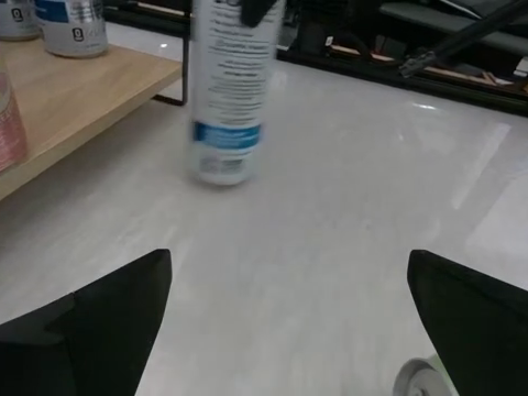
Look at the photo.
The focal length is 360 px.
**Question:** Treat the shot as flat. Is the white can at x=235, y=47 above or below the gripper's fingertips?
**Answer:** The white can at x=235, y=47 appears above the gripper's fingertips in the shot.

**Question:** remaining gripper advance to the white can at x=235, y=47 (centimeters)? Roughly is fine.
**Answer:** Still 14 cm.

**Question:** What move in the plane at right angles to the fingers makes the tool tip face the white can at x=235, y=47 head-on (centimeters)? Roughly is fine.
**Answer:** The move is 2 cm to the left and 7 cm up.

